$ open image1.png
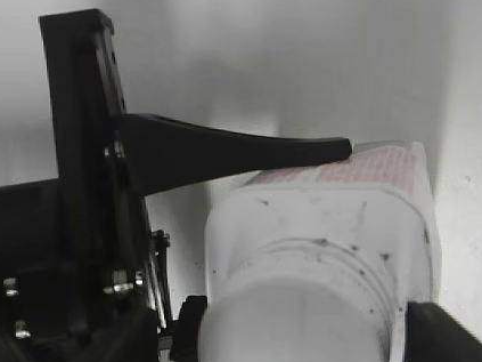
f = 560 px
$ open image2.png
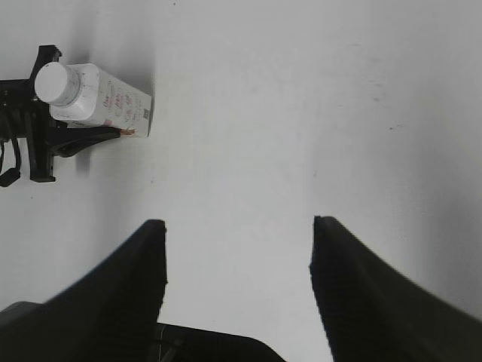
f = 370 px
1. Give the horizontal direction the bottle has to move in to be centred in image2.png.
right
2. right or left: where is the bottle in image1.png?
right
